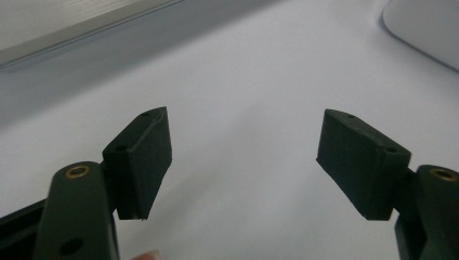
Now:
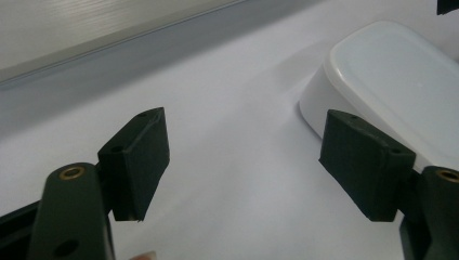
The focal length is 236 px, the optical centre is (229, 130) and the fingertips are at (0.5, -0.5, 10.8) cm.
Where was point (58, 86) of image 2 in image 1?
[65, 68]
